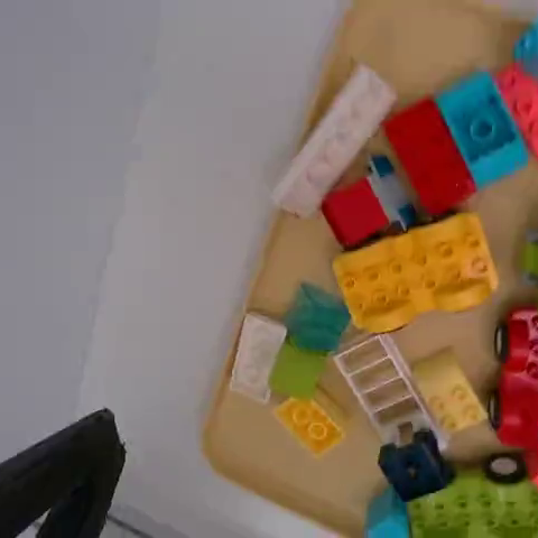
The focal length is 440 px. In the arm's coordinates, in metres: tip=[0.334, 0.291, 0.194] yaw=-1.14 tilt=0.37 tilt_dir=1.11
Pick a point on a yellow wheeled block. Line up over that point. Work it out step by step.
Yellow wheeled block: pixel (417, 272)
Spot straight below the gripper: (403, 277)
Gap right in the image ≈ 0.008 m
Gap up in the image ≈ 0.004 m
Image right, in the arm's axes = (cos(yaw), sin(yaw)) = (cos(-1.14), sin(-1.14)) = (0.418, -0.909)
Image up, in the arm's axes = (-sin(yaw), cos(yaw)) = (0.909, 0.418)
Move = gap right × image right + gap up × image up = 0.008 × (0.418, -0.909) + 0.004 × (0.909, 0.418) = (0.007, -0.006) m
Target = tip + move = (0.334, 0.291) + (0.007, -0.006) = (0.341, 0.285) m
Distance to move = √(0.007² + (-0.006)²) = 0.009 m
Lined up already (within 0.02 m)? 0.009 < 0.02, so yes
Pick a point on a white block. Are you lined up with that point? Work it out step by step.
White block: pixel (335, 139)
Spot straight below the gripper: (403, 277)
Gap right in the image ≈ -0.044 m
Gap up in the image ≈ 0.086 m
Image right, in the arm's axes = (cos(yaw), sin(yaw)) = (cos(-1.14), sin(-1.14)) = (0.418, -0.909)
Image up, in the arm's axes = (-sin(yaw), cos(yaw)) = (0.909, 0.418)
Move = gap right × image right + gap up × image up = -0.044 × (0.418, -0.909) + 0.086 × (0.909, 0.418) = (0.060, 0.076) m
Target = tip + move = (0.334, 0.291) + (0.060, 0.076) = (0.394, 0.367) m
Distance to move = √(0.060² + 0.076²) = 0.097 m
Lined up (within 0.02 m)? 0.097 ≥ 0.02, so no
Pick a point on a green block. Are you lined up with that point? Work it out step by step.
Green block: pixel (297, 371)
Spot straight below the gripper: (403, 277)
Gap right in the image ≈ -0.073 m
Gap up in the image ≈ -0.071 m
Image right, in the arm's axes = (cos(yaw), sin(yaw)) = (cos(-1.14), sin(-1.14)) = (0.418, -0.909)
Image up, in the arm's axes = (-sin(yaw), cos(yaw)) = (0.909, 0.418)
Move = gap right × image right + gap up × image up = -0.073 × (0.418, -0.909) + (-0.071) × (0.909, 0.418) = (-0.095, 0.037) m
Target = tip + move = (0.334, 0.291) + (-0.095, 0.037) = (0.239, 0.328) m
Distance to move = √((-0.095)² + 0.037²) = 0.102 m
Lined up (within 0.02 m)? 0.102 ≥ 0.02, so no
